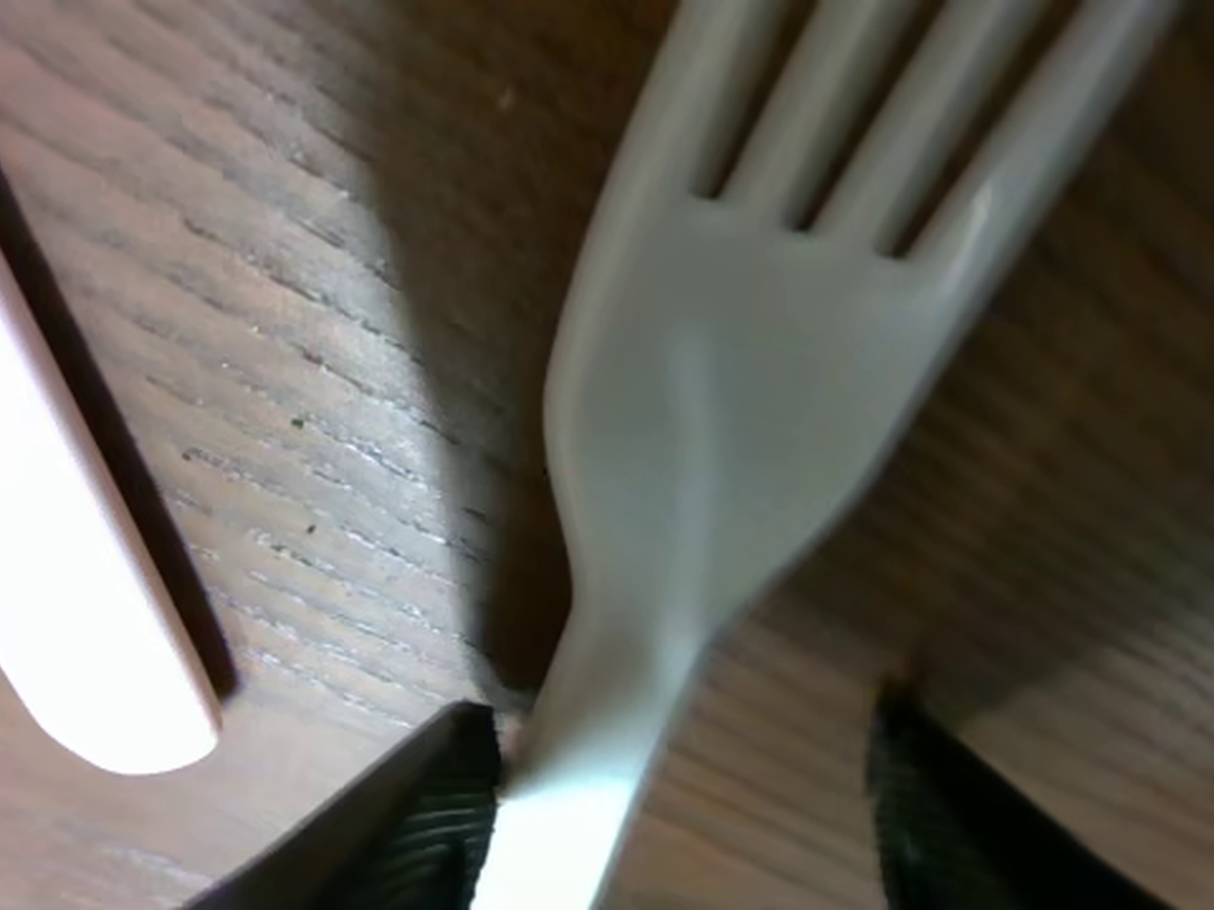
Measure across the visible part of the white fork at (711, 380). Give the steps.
Actual size ≈ 2.6 cm
Endpoints: (569, 288), (868, 481)
Size in the image = √((868 − 569)² + (481 − 288)²) = 356 px
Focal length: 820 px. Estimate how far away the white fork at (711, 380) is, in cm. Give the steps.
Depth = focal length × actual size ÷ size in the image = 820 × 2.6 ÷ 356 = 6.0 cm
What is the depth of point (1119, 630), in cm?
8.0
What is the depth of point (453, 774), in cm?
8.0
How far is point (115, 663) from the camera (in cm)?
9.5
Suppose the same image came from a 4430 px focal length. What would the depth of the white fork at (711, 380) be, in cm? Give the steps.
Depth = focal length × actual size ÷ size in the image = 4430 × 2.6 ÷ 356 = 32.4 cm
